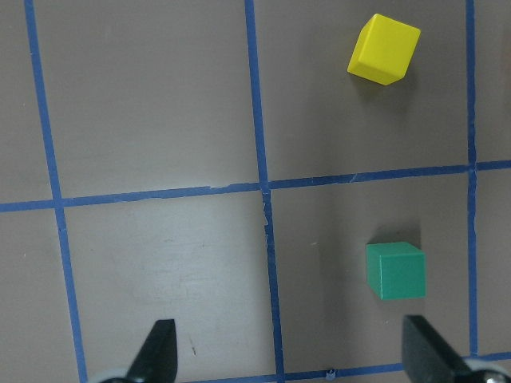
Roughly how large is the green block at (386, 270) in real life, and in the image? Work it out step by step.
Actual size: about 6.4 cm
Edges: (366, 272), (424, 269)
Size in the image = sqrt((424 - 366)^2 + (272 - 269)^2) = 58 px
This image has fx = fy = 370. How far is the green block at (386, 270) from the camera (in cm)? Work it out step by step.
Distance = focal length * actual size / size in the image = 370 * 6.4 / 58 = 40.8 cm
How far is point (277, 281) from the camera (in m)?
0.442
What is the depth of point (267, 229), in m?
0.434
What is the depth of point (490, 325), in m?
0.454
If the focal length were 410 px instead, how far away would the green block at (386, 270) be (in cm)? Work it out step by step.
Distance = focal length * actual size / size in the image = 410 * 6.4 / 58 = 45.2 cm
